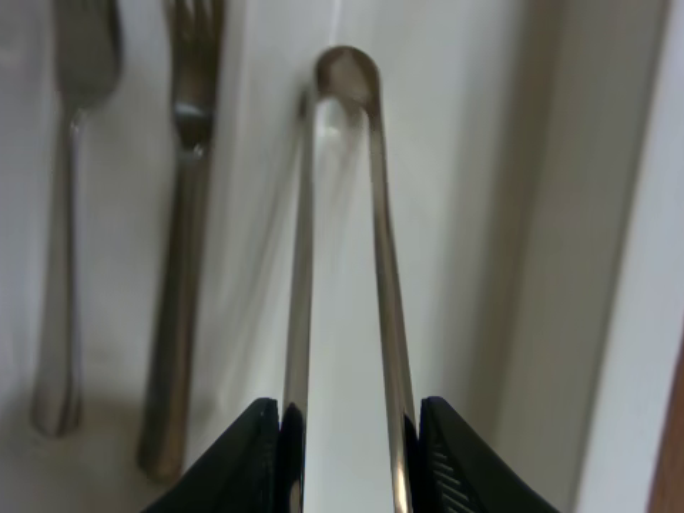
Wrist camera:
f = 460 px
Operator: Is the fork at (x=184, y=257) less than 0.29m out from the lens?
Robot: Yes.
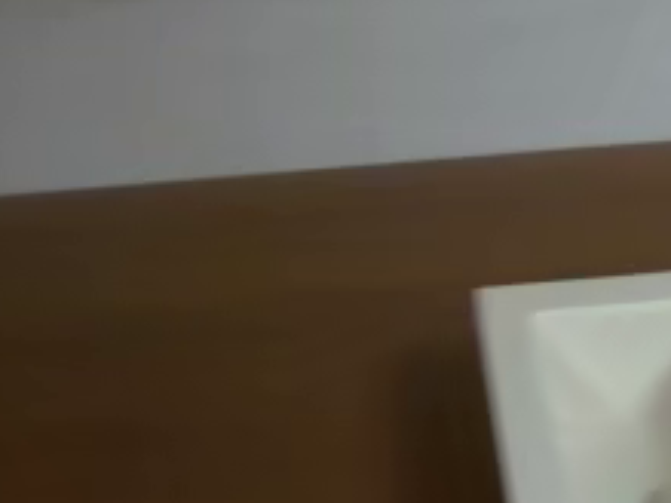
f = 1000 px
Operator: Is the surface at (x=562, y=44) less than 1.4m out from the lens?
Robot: Yes.
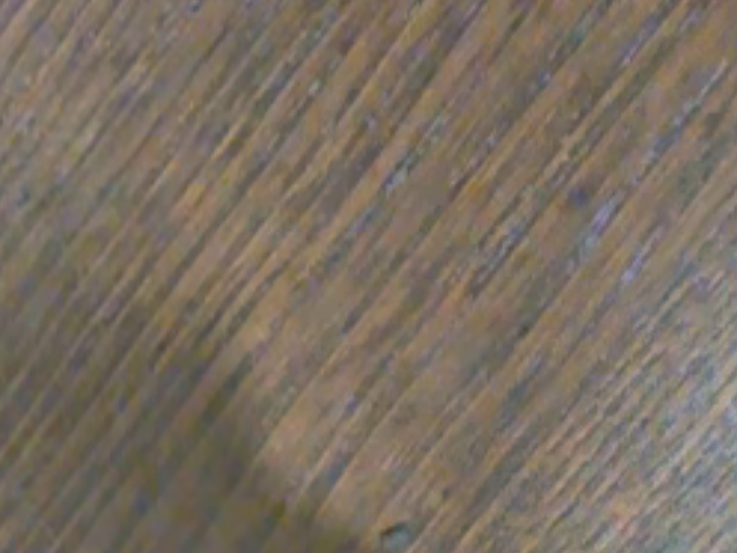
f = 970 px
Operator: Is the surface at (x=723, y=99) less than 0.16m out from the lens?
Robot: Yes.
